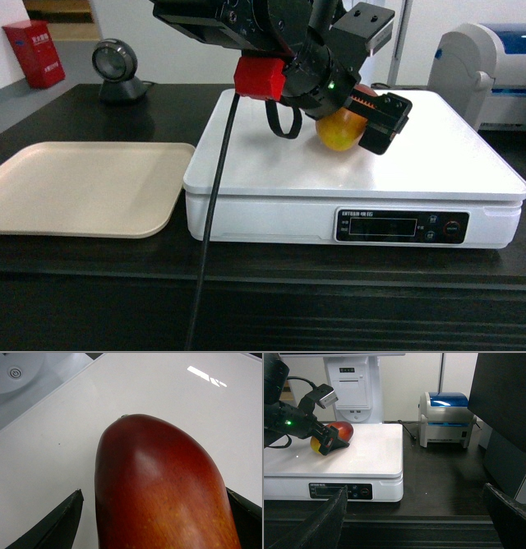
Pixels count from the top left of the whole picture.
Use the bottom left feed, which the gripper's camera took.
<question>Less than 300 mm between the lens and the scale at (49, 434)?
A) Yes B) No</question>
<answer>A</answer>
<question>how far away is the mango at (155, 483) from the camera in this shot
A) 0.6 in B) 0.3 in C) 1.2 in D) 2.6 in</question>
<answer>D</answer>
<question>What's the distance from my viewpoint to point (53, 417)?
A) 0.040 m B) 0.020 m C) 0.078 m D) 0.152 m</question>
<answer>D</answer>
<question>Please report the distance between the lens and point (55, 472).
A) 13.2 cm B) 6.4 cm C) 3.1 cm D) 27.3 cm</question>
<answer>A</answer>
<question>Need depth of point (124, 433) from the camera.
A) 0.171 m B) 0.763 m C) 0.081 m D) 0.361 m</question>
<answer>C</answer>
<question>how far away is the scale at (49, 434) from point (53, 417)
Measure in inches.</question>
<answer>0.7 in</answer>
